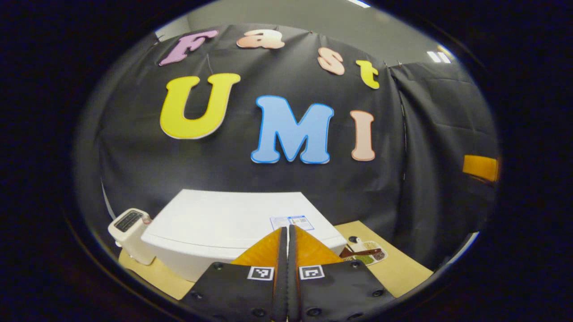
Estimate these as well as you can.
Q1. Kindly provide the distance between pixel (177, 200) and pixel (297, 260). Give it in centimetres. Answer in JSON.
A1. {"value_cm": 39.1}

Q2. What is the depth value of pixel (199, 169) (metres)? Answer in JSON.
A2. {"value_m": 0.476}

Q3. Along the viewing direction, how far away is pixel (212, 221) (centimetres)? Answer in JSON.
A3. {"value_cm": 25.9}

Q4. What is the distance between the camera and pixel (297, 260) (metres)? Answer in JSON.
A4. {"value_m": 0.079}

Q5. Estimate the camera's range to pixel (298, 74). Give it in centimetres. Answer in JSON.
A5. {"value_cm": 55.6}

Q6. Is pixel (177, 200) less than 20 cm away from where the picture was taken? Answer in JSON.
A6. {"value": false}

